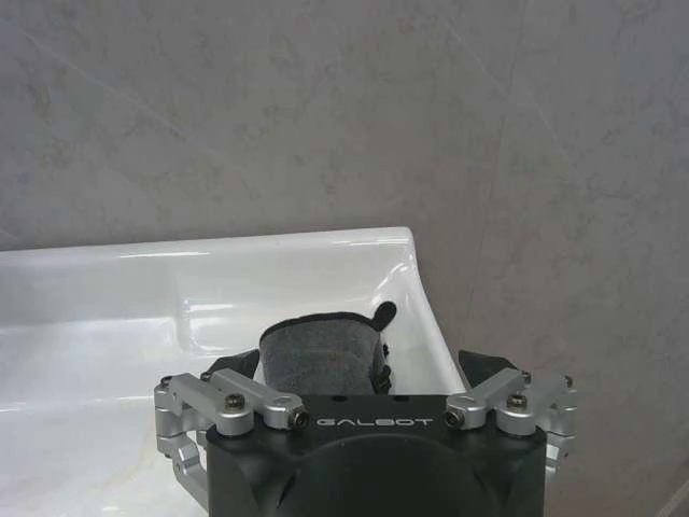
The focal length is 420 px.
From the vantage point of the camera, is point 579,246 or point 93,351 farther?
point 579,246

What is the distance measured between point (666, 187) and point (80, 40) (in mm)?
552

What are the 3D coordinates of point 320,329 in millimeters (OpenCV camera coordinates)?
(-13, 49, 308)

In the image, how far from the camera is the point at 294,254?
1.262 ft

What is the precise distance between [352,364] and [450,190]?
0.211m

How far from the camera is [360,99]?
1.149ft

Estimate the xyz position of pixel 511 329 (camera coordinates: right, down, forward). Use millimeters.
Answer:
(217, 84, 519)

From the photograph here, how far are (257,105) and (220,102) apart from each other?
30 mm

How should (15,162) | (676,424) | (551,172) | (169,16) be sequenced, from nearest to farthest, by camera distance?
(169,16), (15,162), (551,172), (676,424)

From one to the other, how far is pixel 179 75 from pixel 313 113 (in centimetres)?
10.9

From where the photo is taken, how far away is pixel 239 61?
32.3 centimetres

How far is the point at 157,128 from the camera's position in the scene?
342mm

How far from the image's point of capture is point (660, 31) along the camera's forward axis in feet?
1.125

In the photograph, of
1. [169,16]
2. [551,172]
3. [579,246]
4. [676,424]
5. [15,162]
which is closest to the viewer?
[169,16]

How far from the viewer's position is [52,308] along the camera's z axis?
1.265 ft

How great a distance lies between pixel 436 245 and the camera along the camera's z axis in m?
0.441

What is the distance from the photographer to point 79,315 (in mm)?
392

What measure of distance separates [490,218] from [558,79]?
13.9 centimetres

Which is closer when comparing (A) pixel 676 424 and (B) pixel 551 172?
(B) pixel 551 172

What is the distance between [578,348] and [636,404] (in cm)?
18.8

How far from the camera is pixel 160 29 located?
30.4 centimetres

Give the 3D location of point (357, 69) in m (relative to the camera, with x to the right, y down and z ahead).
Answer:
(0.016, -0.156, 0.337)

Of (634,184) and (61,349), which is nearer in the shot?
(61,349)
